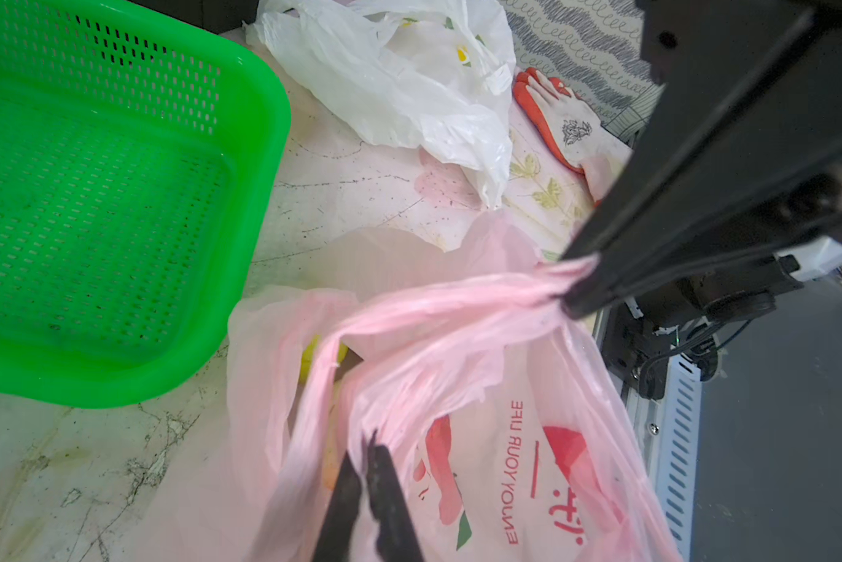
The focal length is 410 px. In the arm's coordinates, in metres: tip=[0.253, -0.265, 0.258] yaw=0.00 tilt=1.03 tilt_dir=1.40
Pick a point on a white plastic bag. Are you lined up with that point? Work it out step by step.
White plastic bag: pixel (410, 75)
Where the gripper would land, going straight down: (275, 490)
Error right in the image ≈ 0.083 m
Error up in the image ≈ 0.321 m
Image right, in the arm's axes = (cos(yaw), sin(yaw)) = (cos(0.00), sin(0.00)) = (1.000, 0.000)
Image up, in the arm's axes = (-sin(yaw), cos(yaw)) = (0.000, 1.000)
Move = error right × image right + error up × image up = 0.083 × (1.000, 0.000) + 0.321 × (0.000, 1.000) = (0.083, 0.321) m
Target = tip + move = (0.253, -0.265) + (0.083, 0.321) = (0.336, 0.056) m
Length of the move = √(0.083² + 0.321²) = 0.332 m
Lined up (within 0.02 m)? 0.332 ≥ 0.02, so no
